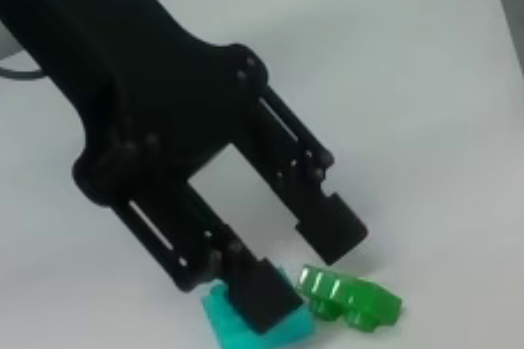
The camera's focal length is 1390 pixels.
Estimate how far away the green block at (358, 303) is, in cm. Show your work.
True size ≈ 3.5 cm
Endpoints: (297, 284), (398, 317)
Size in the image = √((398 − 297)² + (317 − 284)²) = 106 px
Depth = focal length × true size ÷ size in the image = 1390 × 3.5 ÷ 106 = 45.9 cm
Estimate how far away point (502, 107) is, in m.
0.574
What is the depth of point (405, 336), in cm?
45.7
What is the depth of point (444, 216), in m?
0.514
